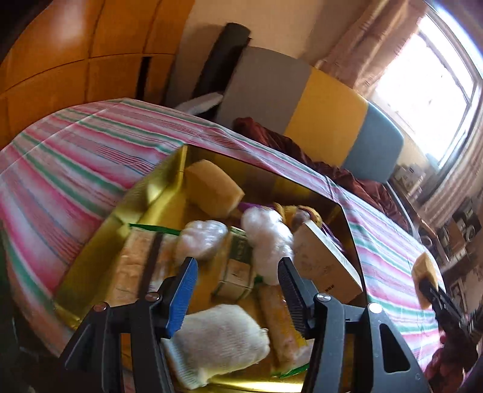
Suppose we store range-from-camera for the yellow sponge and the green-edged packet located at [283, 320]. Which gets the maximum of the two ranges, the green-edged packet located at [283, 320] or the yellow sponge?
the yellow sponge
From the middle of the image, which direction, right or left, should a sideways sweep go so that it meets the tan card box located at [325, 262] on its way to the border?
right
If something struck the shiny gold box located at [169, 184] on its left as seen in the photo, would the shiny gold box located at [169, 184] move toward the edge or the middle of the frame?
the middle
